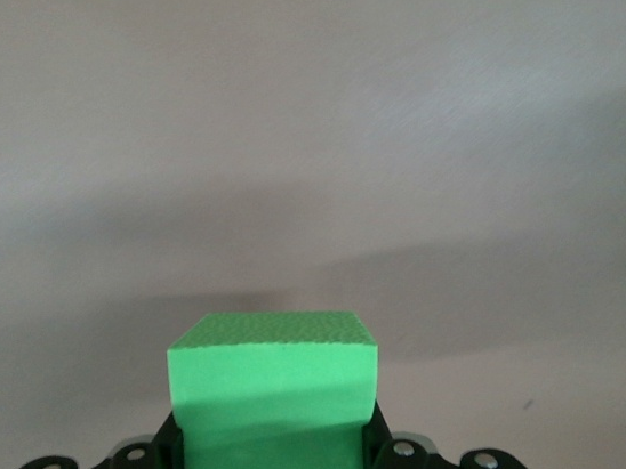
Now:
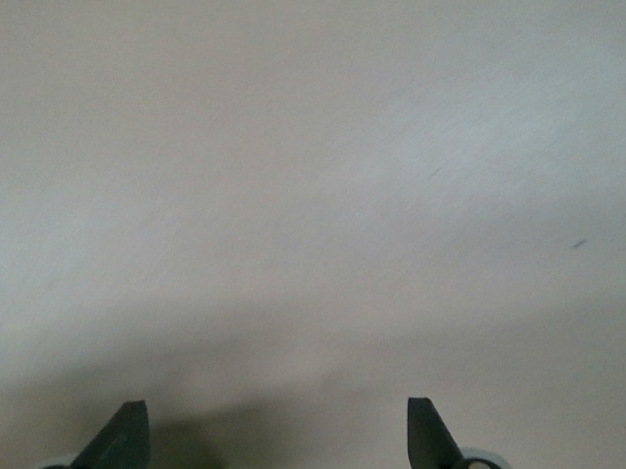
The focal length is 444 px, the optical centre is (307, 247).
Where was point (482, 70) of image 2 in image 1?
[470, 233]
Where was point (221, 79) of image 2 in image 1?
[205, 225]
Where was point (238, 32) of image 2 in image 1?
[224, 177]
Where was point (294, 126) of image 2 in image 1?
[277, 276]
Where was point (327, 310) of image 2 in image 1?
hidden
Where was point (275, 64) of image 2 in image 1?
[262, 213]
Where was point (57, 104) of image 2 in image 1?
[36, 238]
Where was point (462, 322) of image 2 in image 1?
hidden
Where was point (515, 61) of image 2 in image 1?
[505, 226]
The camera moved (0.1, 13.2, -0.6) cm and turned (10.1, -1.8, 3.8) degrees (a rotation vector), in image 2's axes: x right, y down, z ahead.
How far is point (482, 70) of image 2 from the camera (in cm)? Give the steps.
In image 1: (470, 233)
Lens distortion: small
With the camera's turn undone = (470, 233) rotated by (-10.1, 1.8, -3.8) degrees = (489, 300)
Disparity in y = 300 − 70 = 230 px
Pixels from centre = 300 − 247 = 53 px
Depth = (focal length × move down − pixels from centre × move ahead) / disparity = (444 × 13.2 − 53 × (-0.6)) / 230 = (5860.8 − (-31.8)) / 230 = 5892.6 / 230 = 25.6 cm
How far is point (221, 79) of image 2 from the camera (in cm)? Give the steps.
In image 1: (205, 225)
Lens distortion: small
With the camera's turn undone = (205, 225) rotated by (-10.1, 1.8, -3.8) degrees = (220, 310)
Disparity in y = 310 − 79 = 231 px
Pixels from centre = 310 − 247 = 63 px
Depth = (focal length × move down − pixels from centre × move ahead) / disparity = (444 × 13.2 − 63 × (-0.6)) / 231 = (5860.8 − (-37.8)) / 231 = 5898.6 / 231 = 25.5 cm
